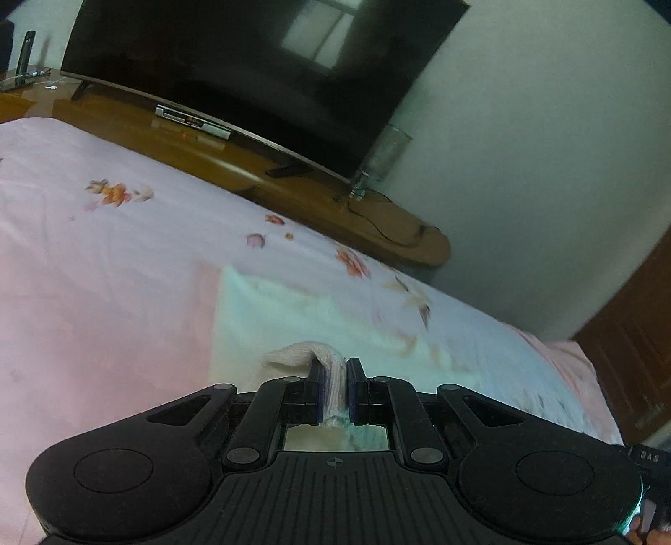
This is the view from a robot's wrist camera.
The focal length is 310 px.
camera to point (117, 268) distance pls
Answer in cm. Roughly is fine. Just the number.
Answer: 27
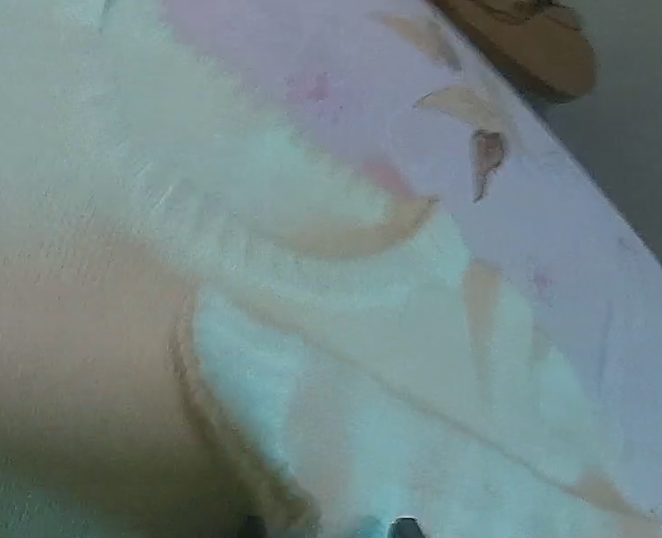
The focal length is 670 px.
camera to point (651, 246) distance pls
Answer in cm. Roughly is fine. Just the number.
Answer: 133
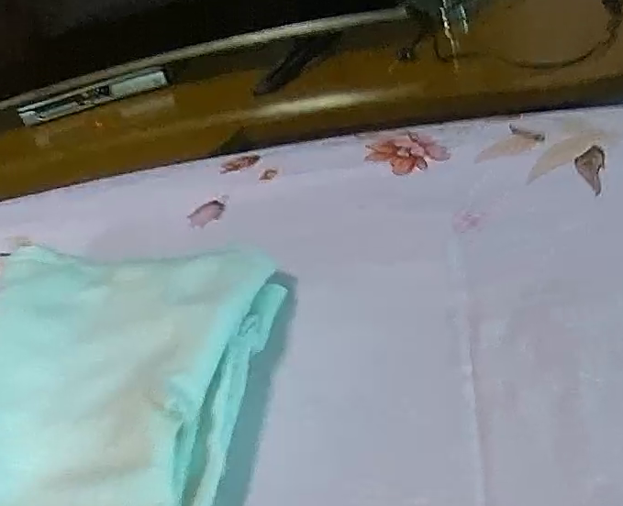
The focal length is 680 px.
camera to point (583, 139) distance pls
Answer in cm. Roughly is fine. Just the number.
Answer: 53
